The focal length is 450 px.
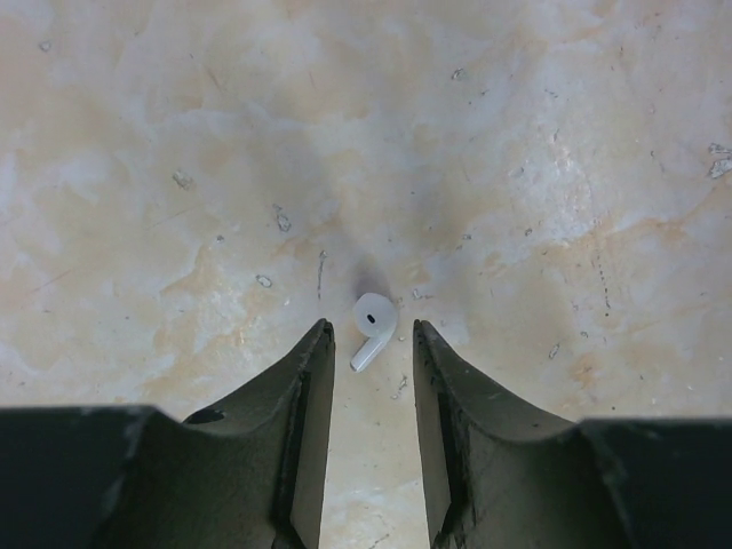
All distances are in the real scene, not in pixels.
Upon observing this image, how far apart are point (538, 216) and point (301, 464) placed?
121mm

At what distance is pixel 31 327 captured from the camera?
0.182 m

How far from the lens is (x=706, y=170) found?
0.152 m

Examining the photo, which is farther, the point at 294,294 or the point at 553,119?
the point at 294,294

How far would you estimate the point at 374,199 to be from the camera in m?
0.161

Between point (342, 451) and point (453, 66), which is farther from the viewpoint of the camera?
point (342, 451)

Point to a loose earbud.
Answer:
(372, 316)

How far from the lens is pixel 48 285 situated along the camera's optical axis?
0.176m

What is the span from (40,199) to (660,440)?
20.3cm

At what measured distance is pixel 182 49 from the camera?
15.0 cm

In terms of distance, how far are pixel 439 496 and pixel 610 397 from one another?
13.4 centimetres

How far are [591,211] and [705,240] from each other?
0.141 ft

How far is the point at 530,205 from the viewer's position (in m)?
0.158

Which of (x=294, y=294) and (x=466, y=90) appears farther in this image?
(x=294, y=294)

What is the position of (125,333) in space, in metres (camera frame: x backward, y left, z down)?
(-0.181, 0.100, 0.024)

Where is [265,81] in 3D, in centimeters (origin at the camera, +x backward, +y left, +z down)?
(-15.1, 3.6, -6.6)

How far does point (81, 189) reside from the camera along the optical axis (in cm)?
16.5

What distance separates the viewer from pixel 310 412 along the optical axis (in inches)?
3.59
